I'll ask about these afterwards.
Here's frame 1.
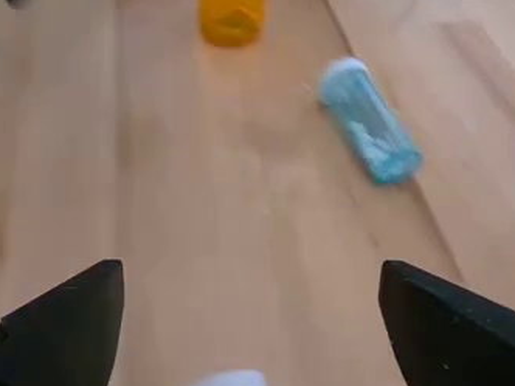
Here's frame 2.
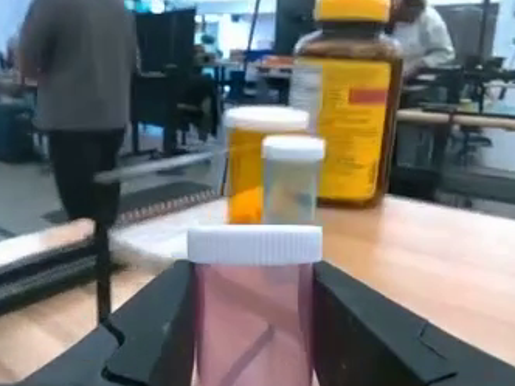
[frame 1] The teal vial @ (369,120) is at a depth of 24cm.
